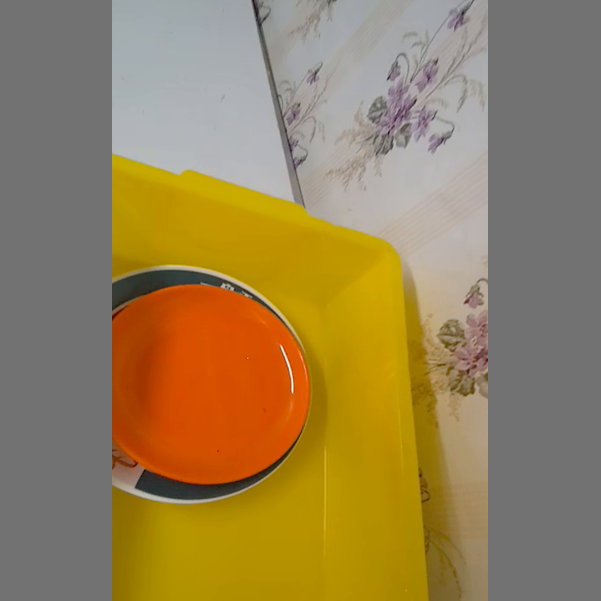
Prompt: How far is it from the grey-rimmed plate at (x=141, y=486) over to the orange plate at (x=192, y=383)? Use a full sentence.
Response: Measured point to point, the grey-rimmed plate at (x=141, y=486) and the orange plate at (x=192, y=383) are 7.9 centimeters apart.

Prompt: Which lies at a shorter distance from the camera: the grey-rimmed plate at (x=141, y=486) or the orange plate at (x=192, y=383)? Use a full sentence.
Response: Out of the grey-rimmed plate at (x=141, y=486) and the orange plate at (x=192, y=383), closest to the camera is the grey-rimmed plate.

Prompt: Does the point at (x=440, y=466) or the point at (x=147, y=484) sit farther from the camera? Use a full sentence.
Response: Of the point at (x=440, y=466) and the point at (x=147, y=484), the one with the larger depth is the point at (x=440, y=466).

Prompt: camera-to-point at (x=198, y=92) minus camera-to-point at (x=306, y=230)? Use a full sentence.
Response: From the viewpoint, the point at (x=198, y=92) is farther than the point at (x=306, y=230) by approximately 15.7 centimeters.

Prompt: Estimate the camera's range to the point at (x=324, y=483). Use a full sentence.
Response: The z-distance from the camera to the point at (x=324, y=483) is 33.4 centimeters.

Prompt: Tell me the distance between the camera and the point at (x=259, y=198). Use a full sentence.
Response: In this image, the depth of the point at (x=259, y=198) is roughly 32.1 centimeters.

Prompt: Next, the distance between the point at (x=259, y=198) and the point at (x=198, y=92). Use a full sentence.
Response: The real-world distance between the point at (x=259, y=198) and the point at (x=198, y=92) is approximately 23.6 centimeters.

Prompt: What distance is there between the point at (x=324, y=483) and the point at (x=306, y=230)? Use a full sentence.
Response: The point at (x=324, y=483) and the point at (x=306, y=230) are 19.7 centimeters apart.

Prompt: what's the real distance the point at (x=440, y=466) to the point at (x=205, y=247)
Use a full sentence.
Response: Measured point to point, the point at (x=440, y=466) and the point at (x=205, y=247) are 24.6 centimeters apart.

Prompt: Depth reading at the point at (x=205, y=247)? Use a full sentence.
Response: The point at (x=205, y=247) has a depth from the camera of 34.4 centimeters.

